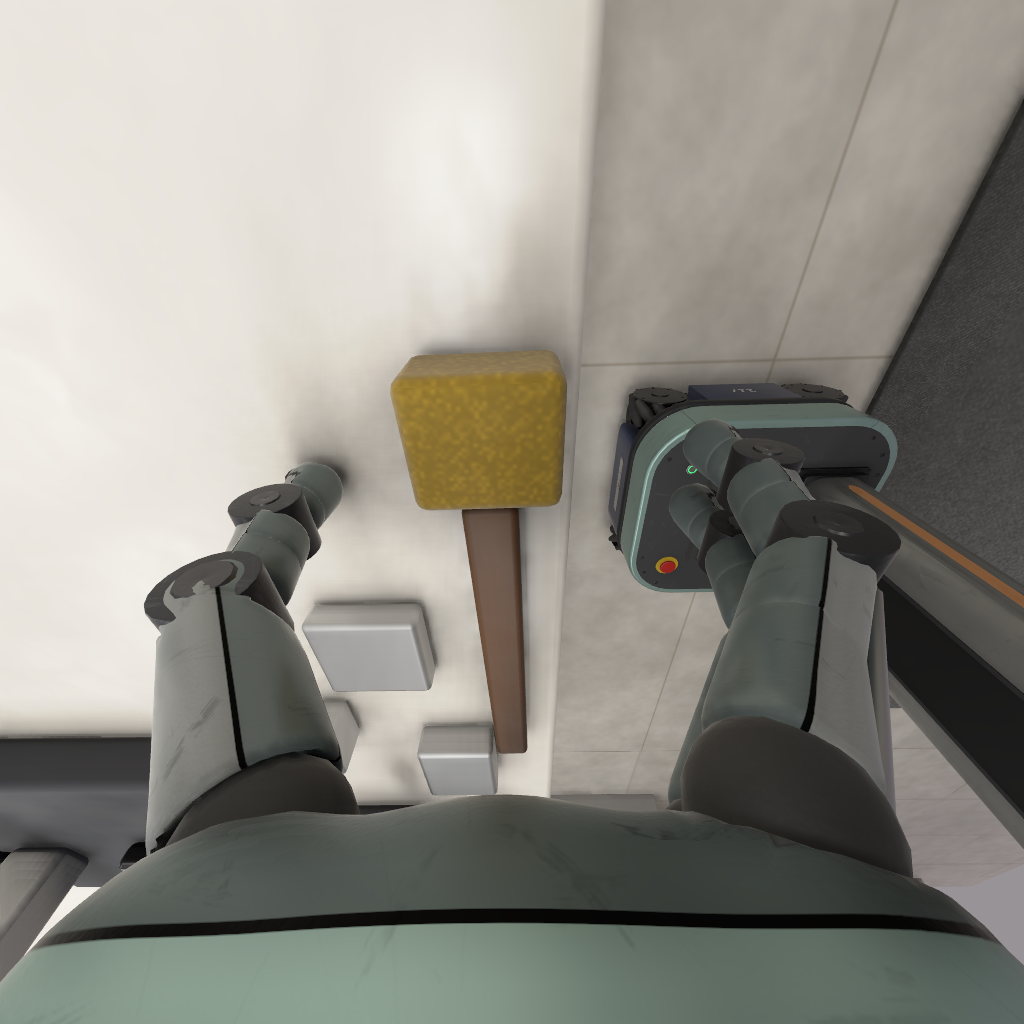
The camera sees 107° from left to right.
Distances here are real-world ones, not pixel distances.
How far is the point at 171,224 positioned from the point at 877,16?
102.8cm

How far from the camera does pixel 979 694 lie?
0.436 m

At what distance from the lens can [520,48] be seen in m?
0.078

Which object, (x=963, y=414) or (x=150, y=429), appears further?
(x=963, y=414)

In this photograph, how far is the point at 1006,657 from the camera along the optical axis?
412 millimetres

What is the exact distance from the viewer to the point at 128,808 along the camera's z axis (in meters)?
0.227

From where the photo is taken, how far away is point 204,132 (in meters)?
0.086

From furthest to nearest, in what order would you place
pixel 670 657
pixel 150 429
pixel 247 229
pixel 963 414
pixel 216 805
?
pixel 670 657 > pixel 963 414 > pixel 150 429 > pixel 247 229 > pixel 216 805

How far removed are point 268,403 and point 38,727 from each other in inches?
11.62

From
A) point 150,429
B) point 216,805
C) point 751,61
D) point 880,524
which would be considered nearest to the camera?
point 216,805

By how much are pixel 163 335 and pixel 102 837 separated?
355 millimetres

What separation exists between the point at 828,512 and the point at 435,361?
0.307 feet

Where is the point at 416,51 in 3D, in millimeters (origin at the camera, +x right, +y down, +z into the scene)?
(-20, -96, 79)

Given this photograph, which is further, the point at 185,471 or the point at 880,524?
the point at 185,471

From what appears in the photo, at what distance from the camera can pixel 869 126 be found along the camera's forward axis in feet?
2.056

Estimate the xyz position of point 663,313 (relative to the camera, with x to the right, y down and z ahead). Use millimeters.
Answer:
(314, -411, 781)

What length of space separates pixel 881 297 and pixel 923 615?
66.4cm

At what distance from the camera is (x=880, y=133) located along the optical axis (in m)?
0.631

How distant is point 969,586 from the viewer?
463 millimetres

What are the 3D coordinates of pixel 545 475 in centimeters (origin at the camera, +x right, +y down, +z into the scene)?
(0.9, -1.0, 10.4)

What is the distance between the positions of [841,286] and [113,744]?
1.200 meters

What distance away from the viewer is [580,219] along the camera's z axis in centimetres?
9.4

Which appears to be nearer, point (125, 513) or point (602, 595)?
point (125, 513)
